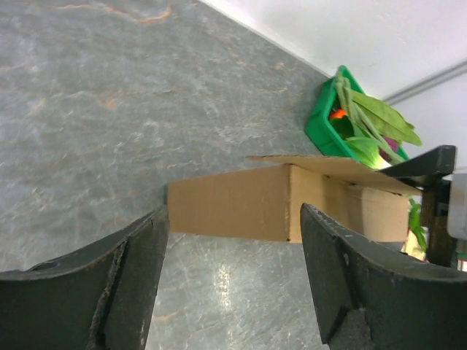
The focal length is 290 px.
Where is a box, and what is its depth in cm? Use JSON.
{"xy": [252, 203], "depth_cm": 24.3}
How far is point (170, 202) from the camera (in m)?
0.34
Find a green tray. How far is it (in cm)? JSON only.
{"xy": [319, 131], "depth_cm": 59.5}
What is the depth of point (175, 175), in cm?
38.9
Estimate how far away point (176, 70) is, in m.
0.44
